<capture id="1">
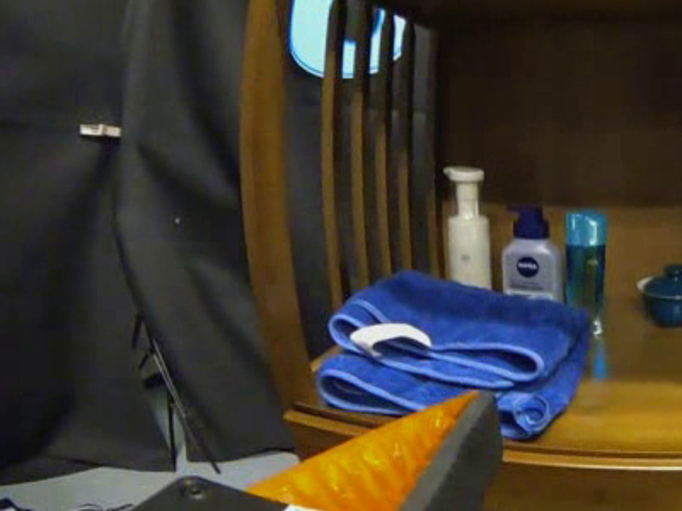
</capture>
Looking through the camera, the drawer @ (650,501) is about 0.29 metres away.
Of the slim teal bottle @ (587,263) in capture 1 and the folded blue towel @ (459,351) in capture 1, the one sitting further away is the slim teal bottle.
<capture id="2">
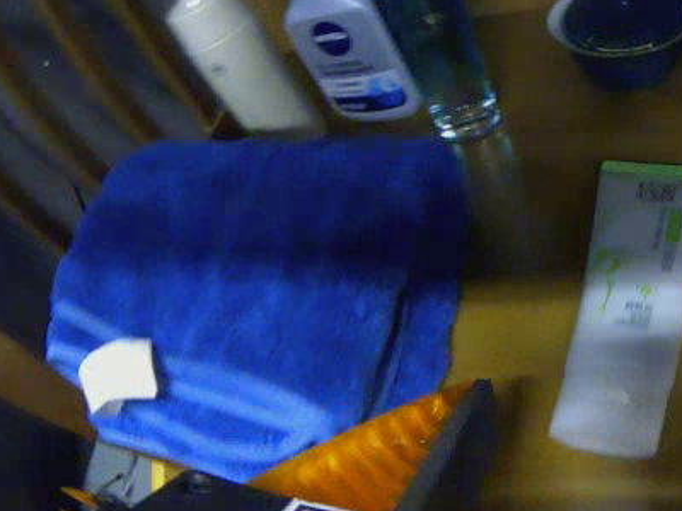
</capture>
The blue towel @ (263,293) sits 0.21 metres from the camera.
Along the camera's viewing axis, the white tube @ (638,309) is 0.19 metres out.
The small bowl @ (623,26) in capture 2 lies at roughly 0.21 metres from the camera.
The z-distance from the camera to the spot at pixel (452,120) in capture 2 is 0.28 metres.
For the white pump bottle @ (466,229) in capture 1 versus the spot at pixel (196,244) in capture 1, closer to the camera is the white pump bottle @ (466,229) in capture 1.
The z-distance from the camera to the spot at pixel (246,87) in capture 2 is 0.30 metres.
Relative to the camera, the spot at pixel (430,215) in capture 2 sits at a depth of 0.22 metres.
